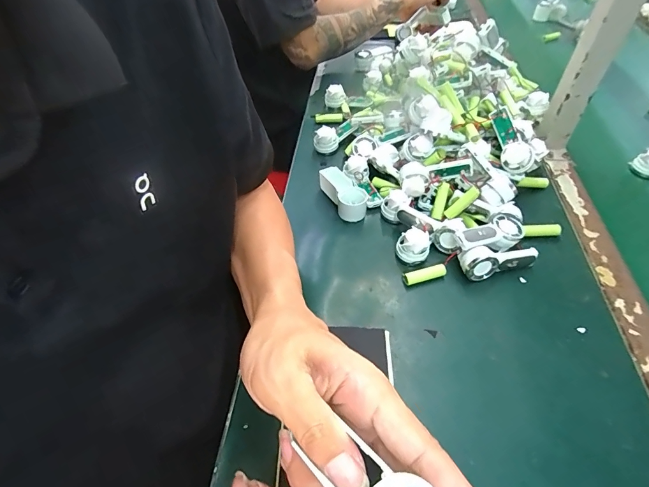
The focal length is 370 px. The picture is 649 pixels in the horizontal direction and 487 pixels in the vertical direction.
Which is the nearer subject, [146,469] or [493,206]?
[146,469]

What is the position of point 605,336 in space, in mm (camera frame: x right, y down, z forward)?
(305, 101, 406)

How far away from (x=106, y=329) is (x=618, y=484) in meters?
0.436

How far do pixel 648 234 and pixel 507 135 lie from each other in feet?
0.830

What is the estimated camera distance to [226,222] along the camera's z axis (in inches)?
12.79

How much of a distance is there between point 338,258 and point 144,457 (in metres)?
0.313

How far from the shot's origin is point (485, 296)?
446mm

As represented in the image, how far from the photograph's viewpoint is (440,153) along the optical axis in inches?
20.90

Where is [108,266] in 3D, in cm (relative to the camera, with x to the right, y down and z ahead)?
(-14.7, 1.5, 25.4)

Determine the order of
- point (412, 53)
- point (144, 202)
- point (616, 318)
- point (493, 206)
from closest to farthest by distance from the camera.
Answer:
point (144, 202) → point (616, 318) → point (493, 206) → point (412, 53)

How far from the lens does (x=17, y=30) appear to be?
0.473 ft

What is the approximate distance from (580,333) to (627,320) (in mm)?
57

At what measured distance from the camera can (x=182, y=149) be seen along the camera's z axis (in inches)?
10.23

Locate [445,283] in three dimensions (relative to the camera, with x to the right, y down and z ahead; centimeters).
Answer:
(14.8, 5.0, 45.7)

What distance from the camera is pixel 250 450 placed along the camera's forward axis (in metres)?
0.339

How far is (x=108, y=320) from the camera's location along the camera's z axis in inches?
10.92

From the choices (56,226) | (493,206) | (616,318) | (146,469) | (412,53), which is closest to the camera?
(56,226)

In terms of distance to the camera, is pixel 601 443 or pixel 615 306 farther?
pixel 615 306

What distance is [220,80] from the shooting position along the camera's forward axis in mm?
270

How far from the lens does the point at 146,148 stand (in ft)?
0.795

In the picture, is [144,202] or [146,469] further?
[146,469]

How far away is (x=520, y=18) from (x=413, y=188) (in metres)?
1.087

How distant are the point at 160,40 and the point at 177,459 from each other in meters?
0.335
